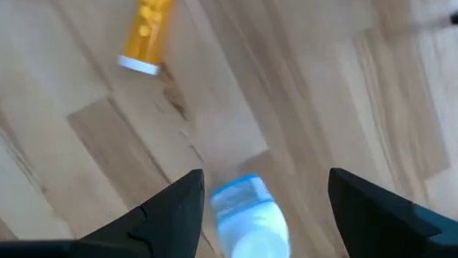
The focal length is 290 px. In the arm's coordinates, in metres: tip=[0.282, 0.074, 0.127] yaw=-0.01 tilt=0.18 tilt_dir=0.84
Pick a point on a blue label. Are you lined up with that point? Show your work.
Blue label: pixel (251, 228)
Going straight down, the gripper lands at: (236, 116)
Offset right in the image ≈ 0.002 m
Offset up in the image ≈ -0.057 m
Image right, in the arm's axes = (cos(yaw), sin(yaw)) = (cos(-0.01), sin(-0.01)) = (1.000, -0.010)
Image up, in the arm's axes = (-sin(yaw), cos(yaw)) = (0.010, 1.000)
Move = offset right × image right + offset up × image up = 0.002 × (1.000, -0.010) + (-0.057) × (0.010, 1.000) = (0.001, -0.057) m
Goal = tip + move = (0.282, 0.074) + (0.001, -0.057) = (0.283, 0.017) m
Distance to move = √(0.001² + (-0.057)²) = 0.057 m
Lined up (within 0.02 m)? 0.057 ≥ 0.02, so no
